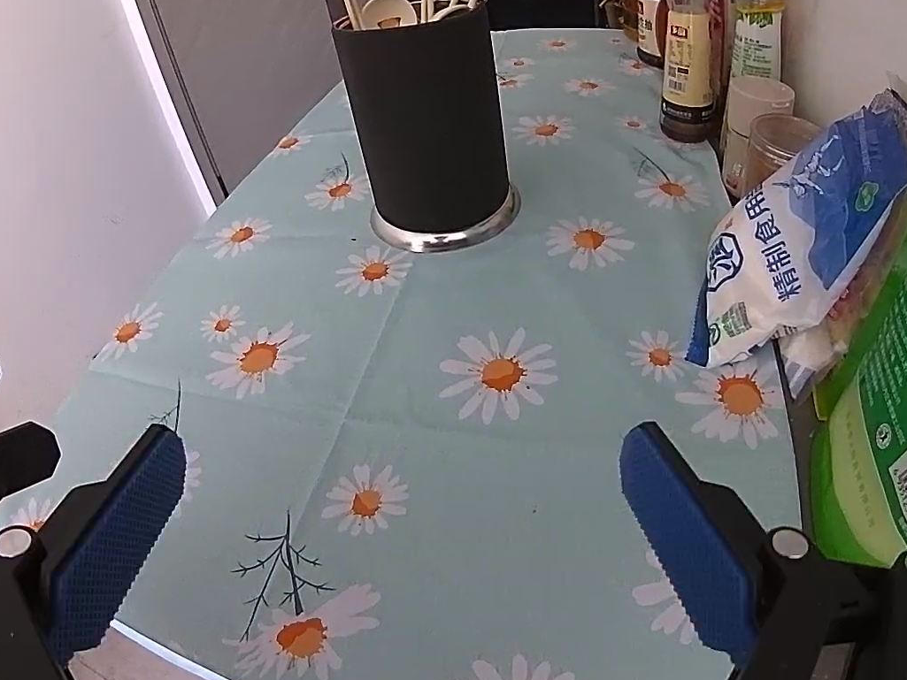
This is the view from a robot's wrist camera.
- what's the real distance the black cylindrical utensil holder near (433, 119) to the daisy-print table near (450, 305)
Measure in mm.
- Approx. 121 millimeters.
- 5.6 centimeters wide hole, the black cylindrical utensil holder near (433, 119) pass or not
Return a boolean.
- False
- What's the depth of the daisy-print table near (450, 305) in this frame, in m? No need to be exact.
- Approx. 0.35 meters.
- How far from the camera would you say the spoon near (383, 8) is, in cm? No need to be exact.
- Approx. 37 centimeters.
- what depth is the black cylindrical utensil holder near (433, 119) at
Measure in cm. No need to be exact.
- Approx. 34 centimeters.
